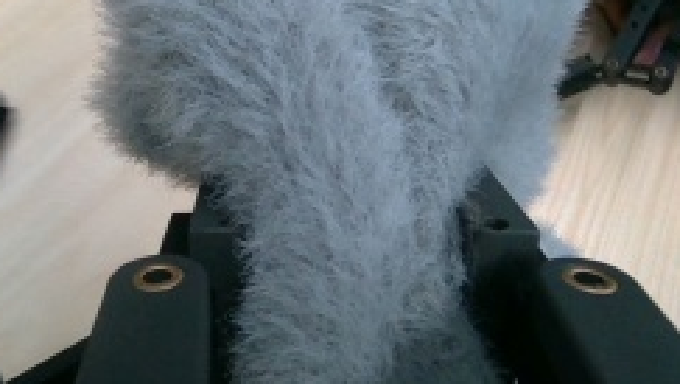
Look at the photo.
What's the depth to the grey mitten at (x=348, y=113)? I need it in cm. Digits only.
8.0

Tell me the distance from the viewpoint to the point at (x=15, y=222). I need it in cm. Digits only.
22.9

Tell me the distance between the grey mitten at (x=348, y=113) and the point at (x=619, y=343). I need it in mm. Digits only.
40

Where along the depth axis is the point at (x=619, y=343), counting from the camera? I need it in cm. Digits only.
6.6

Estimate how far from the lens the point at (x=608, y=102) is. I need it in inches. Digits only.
15.0

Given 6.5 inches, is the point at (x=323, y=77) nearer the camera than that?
Yes

